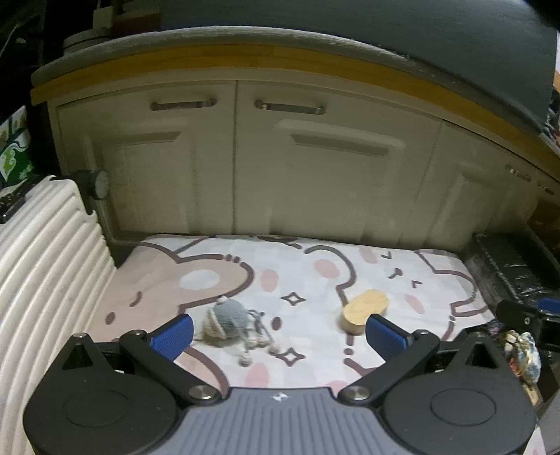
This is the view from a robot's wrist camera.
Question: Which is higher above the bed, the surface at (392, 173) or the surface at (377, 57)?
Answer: the surface at (377, 57)

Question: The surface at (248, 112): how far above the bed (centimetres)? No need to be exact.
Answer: roughly 23 centimeters

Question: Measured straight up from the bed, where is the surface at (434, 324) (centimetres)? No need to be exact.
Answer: roughly 0 centimeters

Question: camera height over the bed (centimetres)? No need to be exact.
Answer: roughly 31 centimeters

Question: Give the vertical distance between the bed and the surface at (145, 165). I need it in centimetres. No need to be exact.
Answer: roughly 14 centimeters

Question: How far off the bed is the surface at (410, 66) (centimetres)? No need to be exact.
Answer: roughly 35 centimeters

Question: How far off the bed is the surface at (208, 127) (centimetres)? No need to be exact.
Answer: roughly 21 centimeters

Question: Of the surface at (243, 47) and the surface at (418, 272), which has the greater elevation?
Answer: the surface at (243, 47)

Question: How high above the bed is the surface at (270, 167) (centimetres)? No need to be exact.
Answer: roughly 14 centimeters

